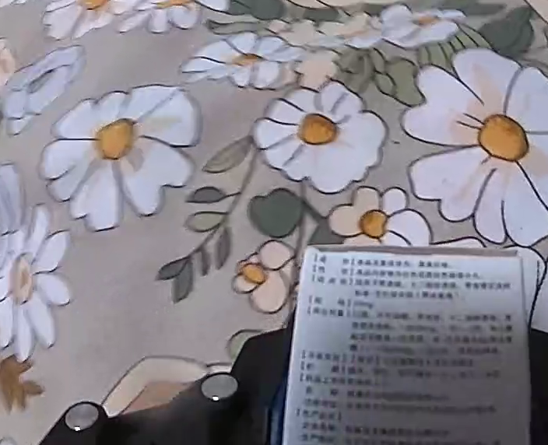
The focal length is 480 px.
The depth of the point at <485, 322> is 8 cm.
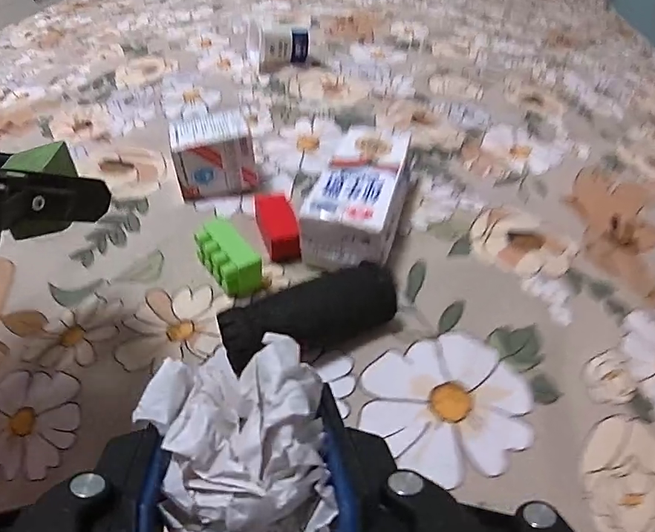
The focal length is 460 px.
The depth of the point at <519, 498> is 16 cm.
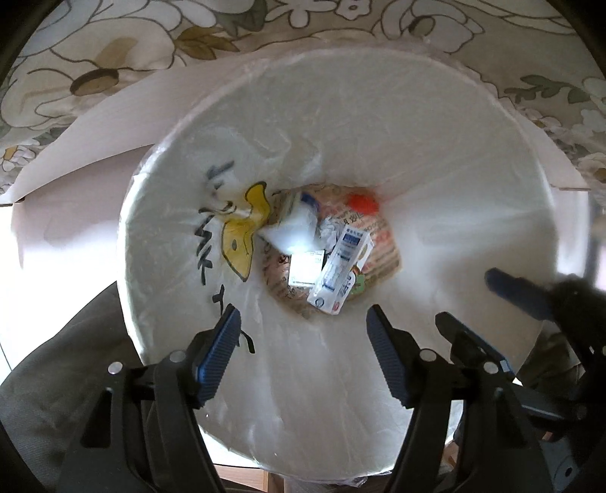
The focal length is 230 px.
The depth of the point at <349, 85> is 8 cm.
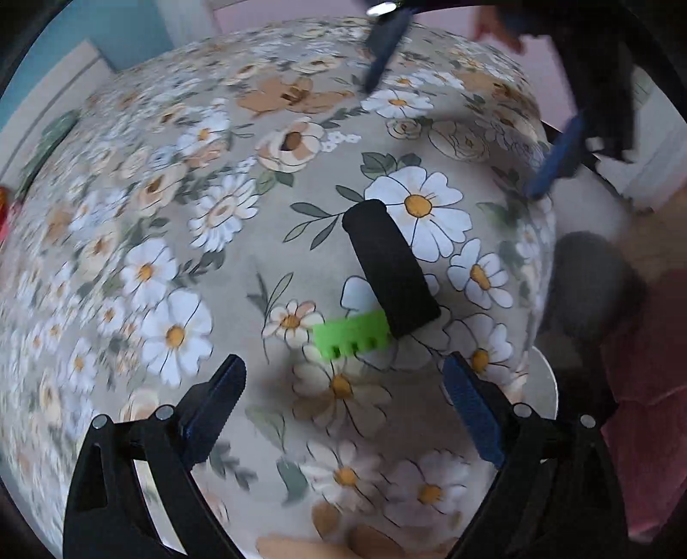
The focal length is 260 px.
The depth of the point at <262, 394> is 16 cm.
